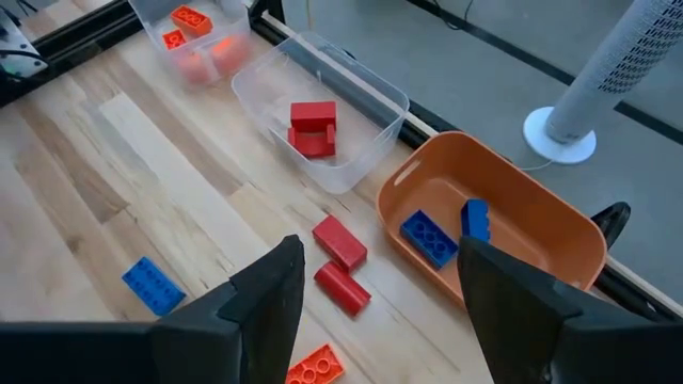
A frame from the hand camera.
Input: If the hand keeps moving straight where it points, how far until the fingertips are level with the orange bin at <502, 230>, in cm?
Output: 27.4 cm
Input: Need the left-right offset of the orange bin at <502, 230> wrt the fingertips. Use cm.
Output: Right 17.4 cm
